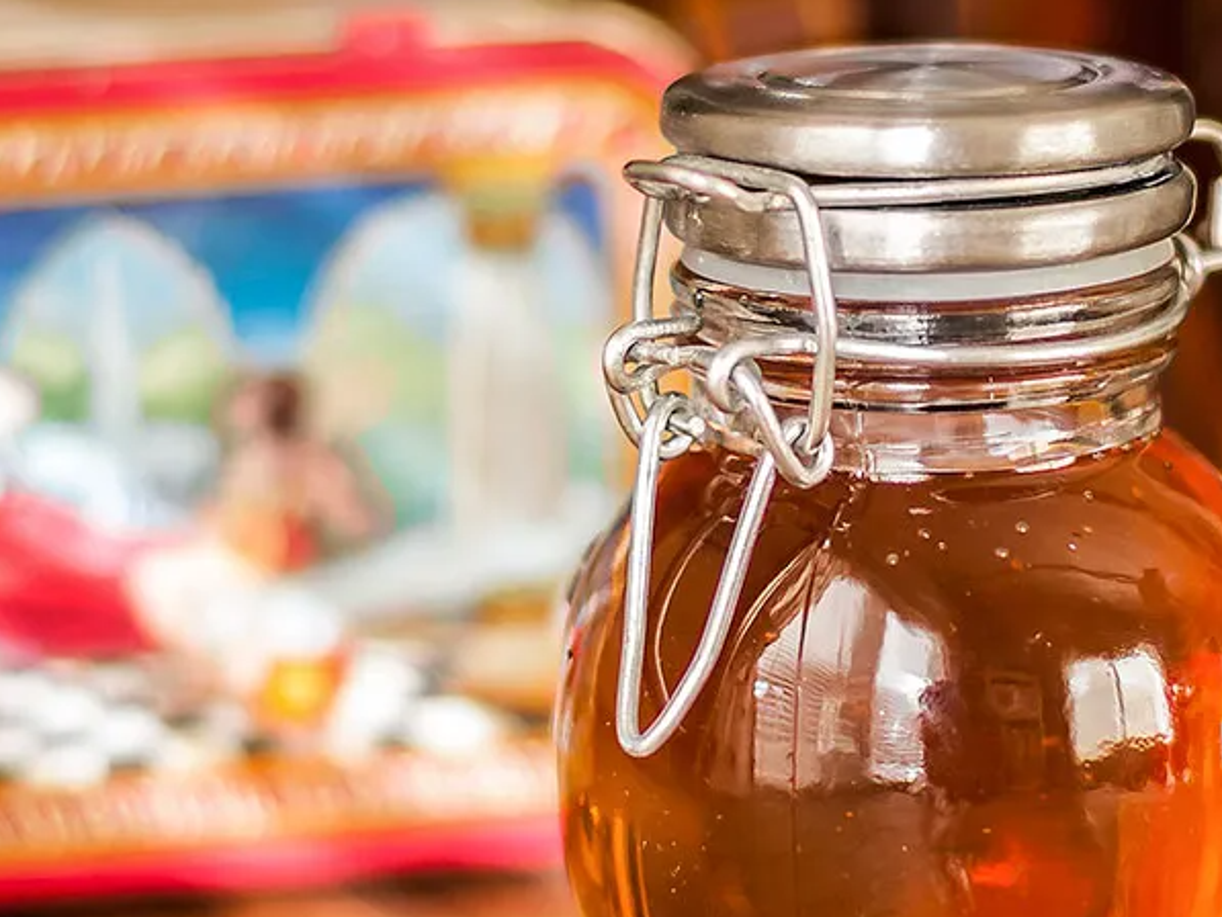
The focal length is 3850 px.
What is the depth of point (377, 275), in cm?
47.2
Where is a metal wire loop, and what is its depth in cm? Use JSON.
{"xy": [643, 590], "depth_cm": 37.2}
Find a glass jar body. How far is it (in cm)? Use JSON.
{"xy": [944, 815], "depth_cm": 37.0}
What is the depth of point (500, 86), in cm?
47.1
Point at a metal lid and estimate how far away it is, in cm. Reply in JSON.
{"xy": [932, 156], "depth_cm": 36.1}
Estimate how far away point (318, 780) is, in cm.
48.2
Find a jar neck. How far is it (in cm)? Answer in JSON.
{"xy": [961, 396], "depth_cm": 37.8}
